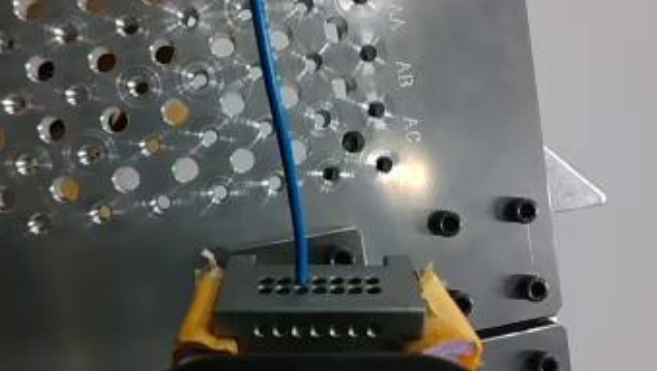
From where this photo was taken, how far away is pixel 414,35 in metres? Leave out the unit.
0.213
Pixel 453,281 — depth in metres? Leave out the unit.
0.219
What's the range from the camera to pixel 493,159 in metres? Leave out the unit.
0.220
distance from camera to pixel 443,109 in metres? Leave out the unit.
0.216
does the camera sit more than 0.5 m from pixel 312,234
No.
Determine whether pixel 124,225 is positioned at a distance of less than 0.4 m from the camera.
Yes.
how far away is pixel 341,230 from the camera in this shot
(in metres) Leave out the unit.
0.209
